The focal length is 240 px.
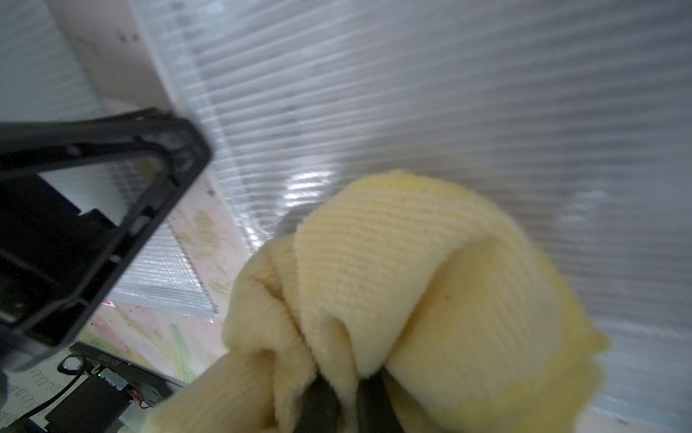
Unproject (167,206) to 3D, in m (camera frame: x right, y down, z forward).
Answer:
(-0.064, -0.003, 0.089)

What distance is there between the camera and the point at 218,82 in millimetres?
79

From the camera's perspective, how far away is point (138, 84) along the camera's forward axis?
3.55 inches

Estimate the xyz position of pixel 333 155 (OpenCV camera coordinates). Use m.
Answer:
(-0.003, -0.017, 0.077)

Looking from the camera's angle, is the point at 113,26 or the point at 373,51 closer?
the point at 373,51

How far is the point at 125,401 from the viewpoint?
1.025 ft

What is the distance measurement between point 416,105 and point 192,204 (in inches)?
4.09

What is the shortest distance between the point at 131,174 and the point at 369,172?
0.390 ft

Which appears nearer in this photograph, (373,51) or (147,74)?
(373,51)

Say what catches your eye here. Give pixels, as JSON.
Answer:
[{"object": "cloth", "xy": [411, 280]}]

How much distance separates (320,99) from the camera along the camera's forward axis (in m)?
0.070

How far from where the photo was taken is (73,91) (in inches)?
4.08

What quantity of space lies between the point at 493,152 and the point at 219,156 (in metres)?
0.091

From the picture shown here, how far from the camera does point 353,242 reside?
0.062 metres

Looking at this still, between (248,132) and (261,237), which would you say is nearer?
(248,132)

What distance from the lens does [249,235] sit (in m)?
0.108

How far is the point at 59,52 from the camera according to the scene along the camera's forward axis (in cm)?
9.6
